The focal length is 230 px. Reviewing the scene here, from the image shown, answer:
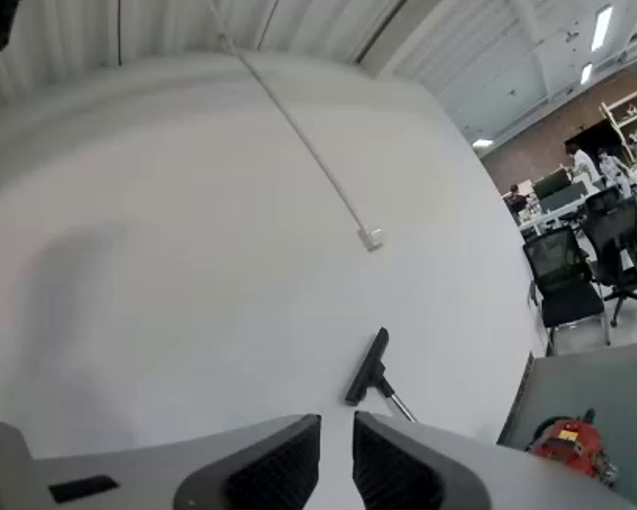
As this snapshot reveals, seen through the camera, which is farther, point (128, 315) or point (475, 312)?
point (475, 312)

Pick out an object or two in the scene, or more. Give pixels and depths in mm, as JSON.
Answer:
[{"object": "nozzle", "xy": [367, 367], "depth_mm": 626}]

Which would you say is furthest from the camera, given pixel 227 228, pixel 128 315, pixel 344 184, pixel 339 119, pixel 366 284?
pixel 339 119

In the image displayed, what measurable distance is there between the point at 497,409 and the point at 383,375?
0.85 metres

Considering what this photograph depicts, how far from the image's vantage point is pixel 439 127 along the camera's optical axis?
6.122 ft

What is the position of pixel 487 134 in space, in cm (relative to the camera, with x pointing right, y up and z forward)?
(378.1, 295.9, 454.8)

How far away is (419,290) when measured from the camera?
940 mm

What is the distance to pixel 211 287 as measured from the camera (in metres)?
0.62

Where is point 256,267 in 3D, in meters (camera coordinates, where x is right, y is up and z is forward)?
(-0.184, -0.034, 0.701)

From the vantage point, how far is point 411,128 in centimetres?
156.1

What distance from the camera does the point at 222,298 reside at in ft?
2.04

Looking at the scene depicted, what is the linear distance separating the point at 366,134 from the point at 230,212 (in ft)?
2.94

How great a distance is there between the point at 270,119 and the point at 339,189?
43.8cm

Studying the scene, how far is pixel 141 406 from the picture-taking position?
423 mm

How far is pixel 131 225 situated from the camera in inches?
23.44

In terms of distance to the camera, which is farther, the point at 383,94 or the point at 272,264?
the point at 383,94

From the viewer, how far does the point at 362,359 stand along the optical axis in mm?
709

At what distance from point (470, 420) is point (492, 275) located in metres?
0.93
